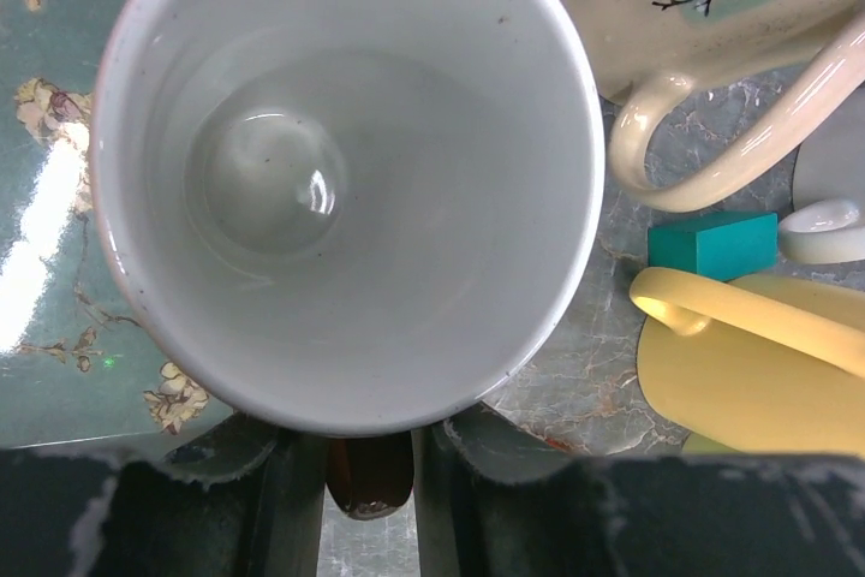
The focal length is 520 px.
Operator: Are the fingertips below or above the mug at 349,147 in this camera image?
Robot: The fingertips appear below the mug at 349,147 in the camera image.
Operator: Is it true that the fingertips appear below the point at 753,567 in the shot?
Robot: No.
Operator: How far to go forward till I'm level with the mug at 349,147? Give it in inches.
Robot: Something like 1.6 in.
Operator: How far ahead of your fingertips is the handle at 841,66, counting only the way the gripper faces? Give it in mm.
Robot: Roughly 50 mm.
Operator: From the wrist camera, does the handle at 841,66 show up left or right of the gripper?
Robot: The handle at 841,66? right.
